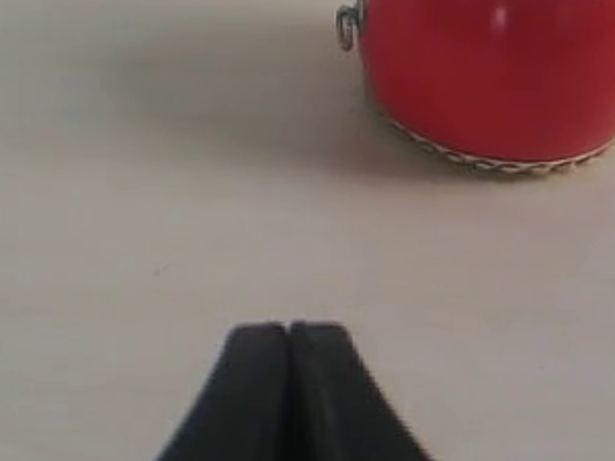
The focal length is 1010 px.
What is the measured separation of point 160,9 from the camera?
52.7 cm

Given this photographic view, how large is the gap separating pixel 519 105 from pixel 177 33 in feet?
0.627

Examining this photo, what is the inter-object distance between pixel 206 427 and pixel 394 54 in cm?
34.3

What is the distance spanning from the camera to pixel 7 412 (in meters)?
0.325

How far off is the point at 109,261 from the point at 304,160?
102 mm

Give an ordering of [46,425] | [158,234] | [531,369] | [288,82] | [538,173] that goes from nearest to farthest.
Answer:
[46,425]
[531,369]
[158,234]
[538,173]
[288,82]

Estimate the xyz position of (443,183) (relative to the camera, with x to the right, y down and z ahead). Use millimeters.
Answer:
(58, -20, 433)

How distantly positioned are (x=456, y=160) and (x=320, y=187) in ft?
0.202

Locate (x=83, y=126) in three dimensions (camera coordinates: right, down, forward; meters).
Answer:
(-0.099, -0.046, 0.442)

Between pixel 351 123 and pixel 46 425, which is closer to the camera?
pixel 46 425

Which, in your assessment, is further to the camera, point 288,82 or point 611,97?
point 288,82

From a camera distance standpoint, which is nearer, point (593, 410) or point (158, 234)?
point (593, 410)

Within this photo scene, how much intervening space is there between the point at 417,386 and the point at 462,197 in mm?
107

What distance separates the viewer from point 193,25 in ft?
1.696

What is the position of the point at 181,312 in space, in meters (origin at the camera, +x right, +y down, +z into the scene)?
(-0.045, 0.029, 0.362)

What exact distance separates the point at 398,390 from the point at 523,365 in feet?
0.154

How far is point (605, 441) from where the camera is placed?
339 millimetres

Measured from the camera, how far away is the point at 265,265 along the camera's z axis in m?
0.385

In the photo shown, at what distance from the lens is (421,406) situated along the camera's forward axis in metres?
0.342

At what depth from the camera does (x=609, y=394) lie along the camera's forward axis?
35.4cm

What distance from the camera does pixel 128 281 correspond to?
0.372 metres

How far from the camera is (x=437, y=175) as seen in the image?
0.438 metres

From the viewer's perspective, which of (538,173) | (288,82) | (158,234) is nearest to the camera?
(158,234)
